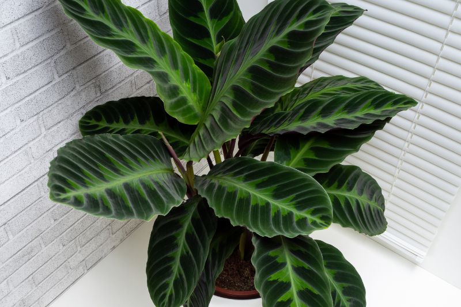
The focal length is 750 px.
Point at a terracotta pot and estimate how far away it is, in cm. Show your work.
Position in the image: (236, 294)
Opposite edges: (214, 292), (260, 296)
Span in pixels = √((260 - 214)² + (296 - 292)²) = 46 px
True span ≈ 9.2 cm
Depth = focal length × true span / span in pixels = 750 × 9.2 / 46 = 150.0 cm
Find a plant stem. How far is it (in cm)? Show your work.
Position in the image: (176, 159)
Opposite edges: (160, 132), (189, 185)
Span in pixels = √((189 - 160)² + (185 - 132)²) = 60 px
True span ≈ 11.4 cm
Depth = focal length × true span / span in pixels = 750 × 11.4 / 60 = 142.5 cm
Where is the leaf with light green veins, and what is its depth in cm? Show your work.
Position in the image: (331, 106)
Opposite edges: (254, 119), (414, 99)
Span in pixels = √((414 - 254)² + (119 - 99)²) = 161 px
True span ≈ 29.2 cm
Depth = focal length × true span / span in pixels = 750 × 29.2 / 161 = 136.0 cm
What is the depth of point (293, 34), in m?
1.190
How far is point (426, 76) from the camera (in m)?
1.552
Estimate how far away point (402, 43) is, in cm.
155.6
